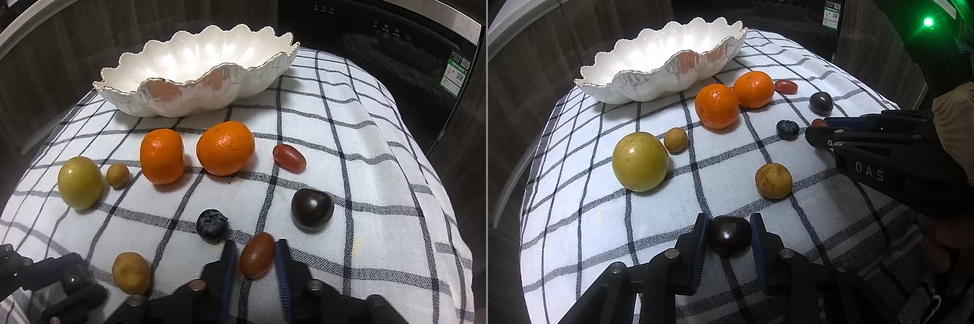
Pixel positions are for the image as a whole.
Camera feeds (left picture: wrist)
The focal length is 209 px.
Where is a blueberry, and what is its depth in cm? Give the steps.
Pixel: (212, 225)
Endpoints: (199, 216), (226, 236)
Span in pixels = √((226 − 199)² + (236 − 216)²) = 34 px
Real span ≈ 2.2 cm
Depth = focal length × real span / span in pixels = 209 × 2.2 / 34 = 13.5 cm
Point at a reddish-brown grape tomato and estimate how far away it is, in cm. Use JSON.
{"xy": [257, 254], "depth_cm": 11.1}
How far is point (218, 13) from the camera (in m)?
0.470
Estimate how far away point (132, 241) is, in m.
0.132
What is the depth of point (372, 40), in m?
0.330
